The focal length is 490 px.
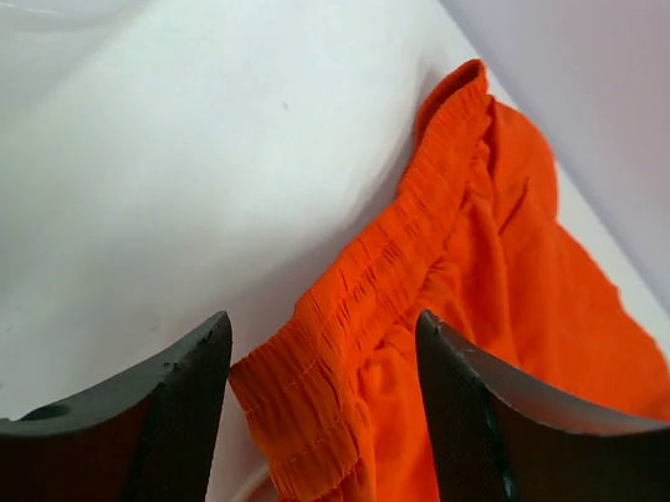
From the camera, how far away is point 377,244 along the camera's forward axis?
0.257 meters

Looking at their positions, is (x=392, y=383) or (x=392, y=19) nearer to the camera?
(x=392, y=383)

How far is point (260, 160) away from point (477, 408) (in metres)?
0.182

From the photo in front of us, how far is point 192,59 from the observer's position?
0.754 feet

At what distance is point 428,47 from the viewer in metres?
0.382

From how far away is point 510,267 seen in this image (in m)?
0.359

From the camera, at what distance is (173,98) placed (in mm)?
218

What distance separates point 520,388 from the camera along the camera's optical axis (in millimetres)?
90

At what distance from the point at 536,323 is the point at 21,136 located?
0.335 meters

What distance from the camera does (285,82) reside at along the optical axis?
10.57 inches

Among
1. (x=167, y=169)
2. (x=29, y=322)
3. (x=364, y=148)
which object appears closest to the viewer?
(x=29, y=322)

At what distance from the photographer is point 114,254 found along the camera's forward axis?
18.3cm

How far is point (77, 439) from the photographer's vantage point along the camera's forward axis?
59 mm

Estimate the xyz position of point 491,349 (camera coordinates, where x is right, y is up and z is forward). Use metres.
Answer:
(0.095, -0.060, 0.298)

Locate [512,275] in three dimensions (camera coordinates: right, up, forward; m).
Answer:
(0.128, -0.017, 0.358)

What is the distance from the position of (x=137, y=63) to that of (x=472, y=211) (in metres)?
0.216

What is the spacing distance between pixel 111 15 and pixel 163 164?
6.7 centimetres

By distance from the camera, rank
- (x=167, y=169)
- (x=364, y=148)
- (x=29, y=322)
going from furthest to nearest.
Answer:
(x=364, y=148) → (x=167, y=169) → (x=29, y=322)

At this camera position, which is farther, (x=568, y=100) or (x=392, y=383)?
(x=568, y=100)

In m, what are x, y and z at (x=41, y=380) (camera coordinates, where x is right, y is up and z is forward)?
(-0.096, -0.043, 0.156)

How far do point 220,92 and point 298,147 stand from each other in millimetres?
49

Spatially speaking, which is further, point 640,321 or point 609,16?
point 640,321

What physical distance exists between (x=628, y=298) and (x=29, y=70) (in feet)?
2.074
